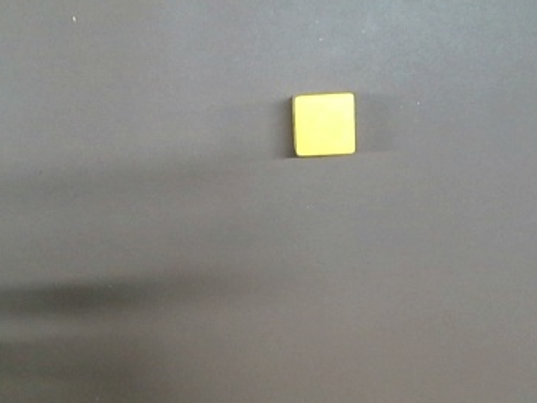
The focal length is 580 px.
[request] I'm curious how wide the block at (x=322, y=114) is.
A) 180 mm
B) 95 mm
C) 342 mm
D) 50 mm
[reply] D)
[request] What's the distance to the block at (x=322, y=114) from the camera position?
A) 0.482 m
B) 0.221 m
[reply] A)
